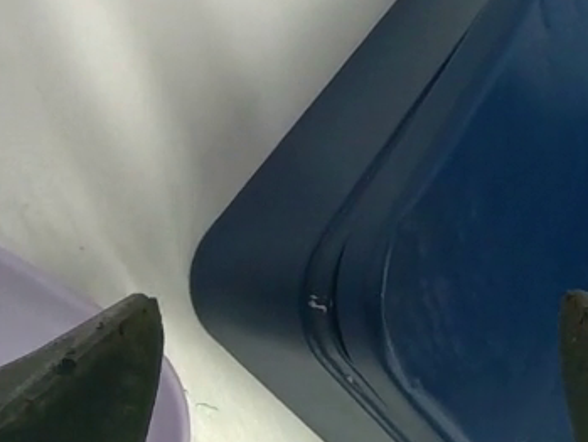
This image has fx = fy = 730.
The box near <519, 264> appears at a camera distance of 194 millimetres.
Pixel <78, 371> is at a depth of 107 millimetres.
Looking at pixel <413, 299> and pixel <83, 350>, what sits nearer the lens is pixel <83, 350>.
